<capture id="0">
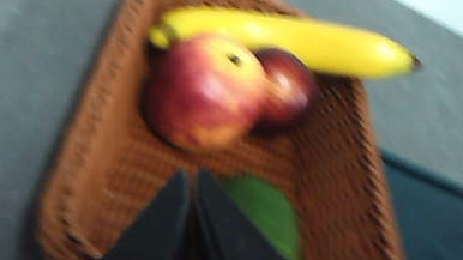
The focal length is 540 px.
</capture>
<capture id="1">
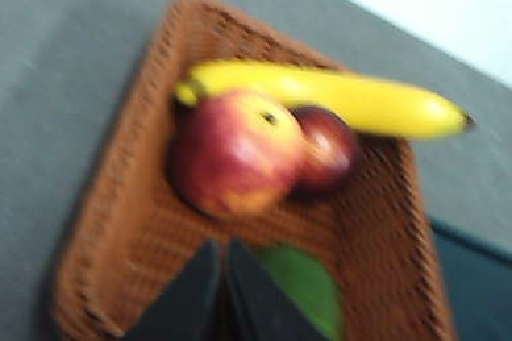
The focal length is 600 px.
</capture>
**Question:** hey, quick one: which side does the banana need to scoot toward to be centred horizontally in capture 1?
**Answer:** left

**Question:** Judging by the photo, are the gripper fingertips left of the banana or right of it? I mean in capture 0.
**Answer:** left

